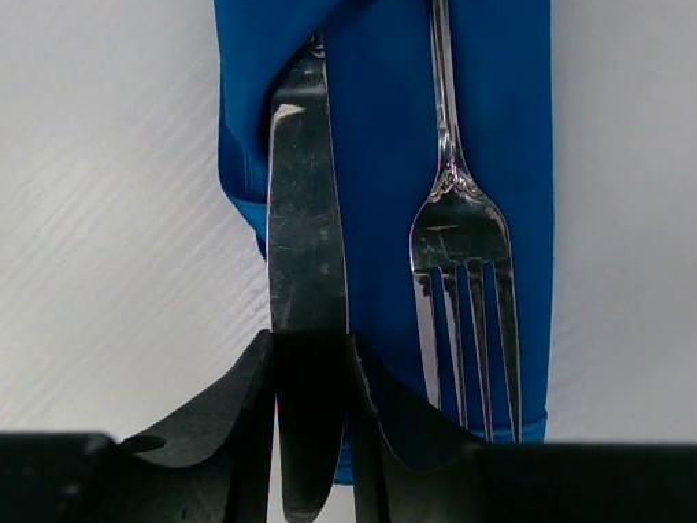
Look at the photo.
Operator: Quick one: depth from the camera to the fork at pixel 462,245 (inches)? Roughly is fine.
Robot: 6 in.
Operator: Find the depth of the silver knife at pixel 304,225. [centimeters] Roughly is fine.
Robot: About 14 cm.
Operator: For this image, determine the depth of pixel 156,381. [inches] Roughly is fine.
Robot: 7 in.
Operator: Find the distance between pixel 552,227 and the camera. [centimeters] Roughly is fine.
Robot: About 15 cm from the camera.
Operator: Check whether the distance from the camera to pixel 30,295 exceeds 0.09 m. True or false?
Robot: True.
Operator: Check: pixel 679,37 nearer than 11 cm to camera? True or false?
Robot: False.
